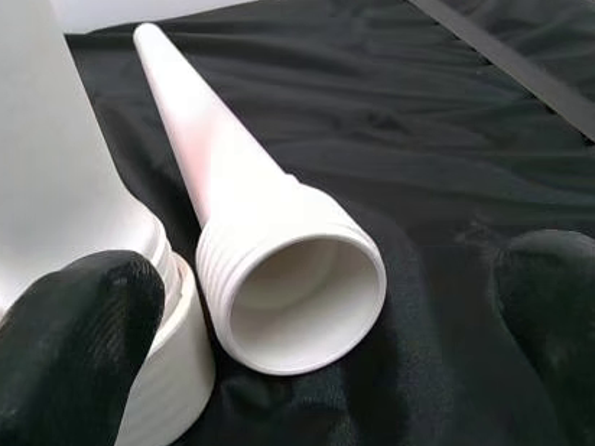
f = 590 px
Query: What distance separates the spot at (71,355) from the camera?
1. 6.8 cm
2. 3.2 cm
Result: 1
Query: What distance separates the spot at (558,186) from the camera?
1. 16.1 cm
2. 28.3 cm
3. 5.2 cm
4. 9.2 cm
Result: 2
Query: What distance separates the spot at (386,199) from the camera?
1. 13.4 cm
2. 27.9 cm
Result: 2
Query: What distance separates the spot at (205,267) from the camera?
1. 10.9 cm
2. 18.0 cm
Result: 2
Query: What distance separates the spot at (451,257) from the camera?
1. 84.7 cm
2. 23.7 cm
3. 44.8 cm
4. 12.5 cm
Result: 2
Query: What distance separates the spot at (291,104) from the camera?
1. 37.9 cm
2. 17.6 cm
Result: 1
